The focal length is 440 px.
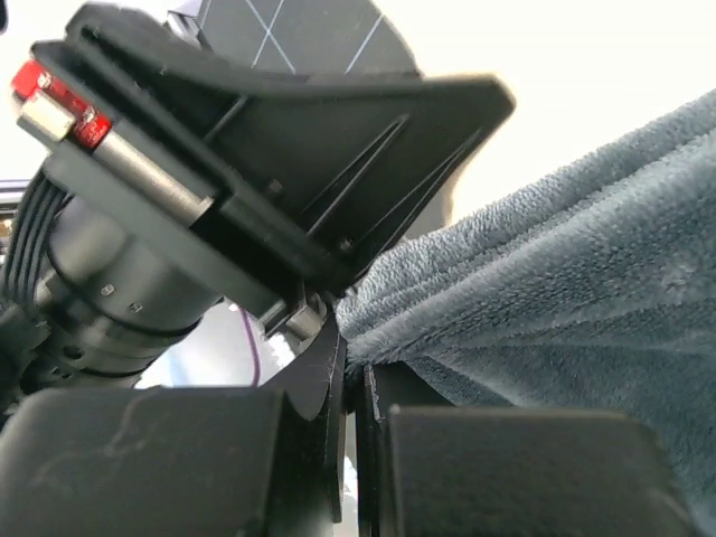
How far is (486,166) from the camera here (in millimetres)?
277

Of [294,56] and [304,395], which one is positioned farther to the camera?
[294,56]

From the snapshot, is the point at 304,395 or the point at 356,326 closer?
the point at 304,395

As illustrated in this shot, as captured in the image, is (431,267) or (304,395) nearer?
(304,395)

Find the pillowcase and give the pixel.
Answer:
[559,280]

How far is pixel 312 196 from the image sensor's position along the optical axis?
13.9 cm

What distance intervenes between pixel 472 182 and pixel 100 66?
227 millimetres

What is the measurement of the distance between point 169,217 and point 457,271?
0.245ft

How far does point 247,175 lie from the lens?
0.130 metres

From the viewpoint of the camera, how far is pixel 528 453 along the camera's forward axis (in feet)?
0.102

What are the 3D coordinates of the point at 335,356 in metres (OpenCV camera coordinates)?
(-0.006, 0.020, 0.100)

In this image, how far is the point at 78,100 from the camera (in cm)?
10.1

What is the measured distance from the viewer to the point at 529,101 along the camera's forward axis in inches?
9.85

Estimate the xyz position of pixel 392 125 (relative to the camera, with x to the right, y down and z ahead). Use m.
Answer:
(0.010, -0.044, 0.136)

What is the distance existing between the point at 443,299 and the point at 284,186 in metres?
0.065

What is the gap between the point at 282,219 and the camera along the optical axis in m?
0.127

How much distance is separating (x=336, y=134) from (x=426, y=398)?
8.6 cm

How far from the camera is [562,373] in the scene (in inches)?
5.35
